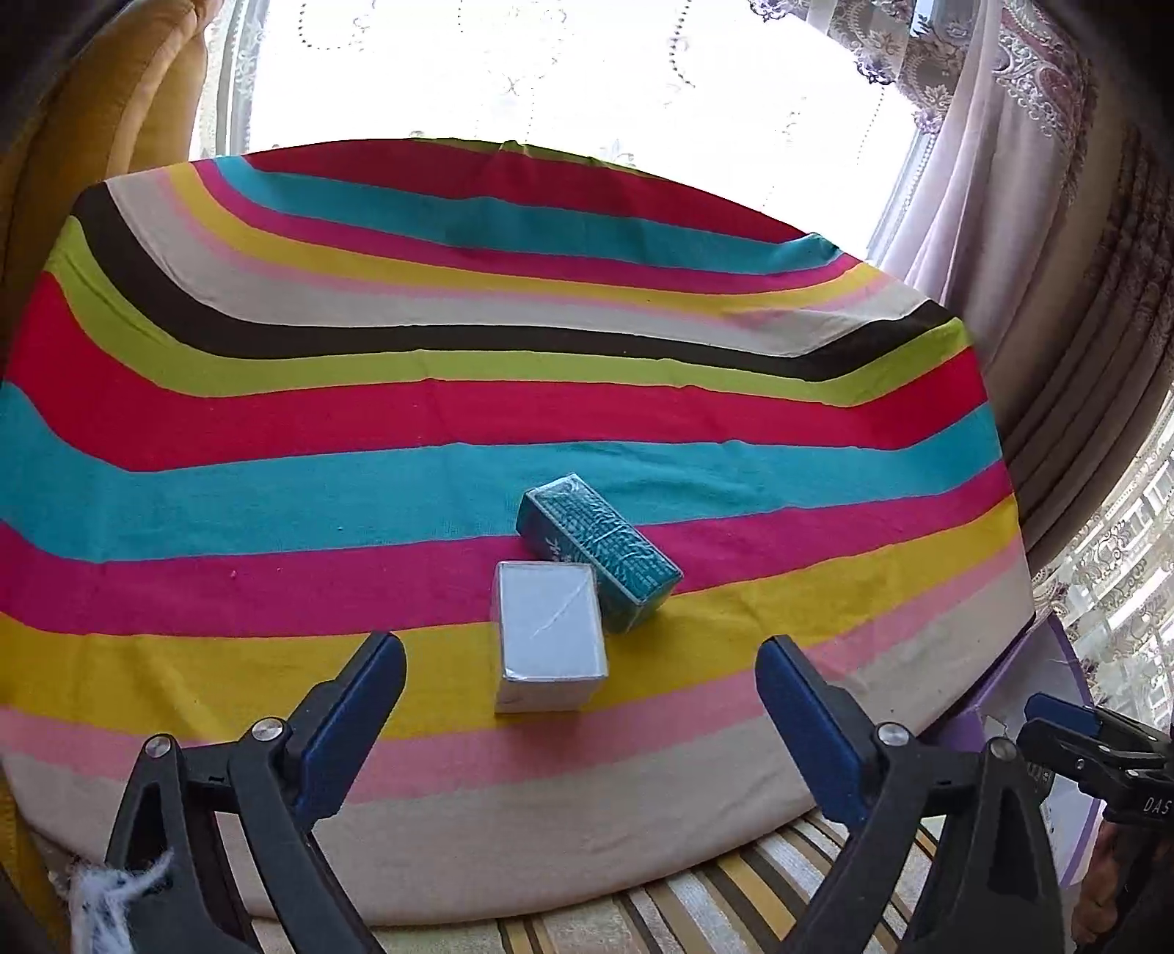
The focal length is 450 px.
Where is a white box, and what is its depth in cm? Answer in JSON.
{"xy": [552, 657], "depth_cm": 13.2}
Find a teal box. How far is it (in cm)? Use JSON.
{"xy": [564, 521], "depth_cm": 18.4}
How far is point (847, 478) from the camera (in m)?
0.316
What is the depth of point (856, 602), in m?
0.229
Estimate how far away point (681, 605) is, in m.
0.202
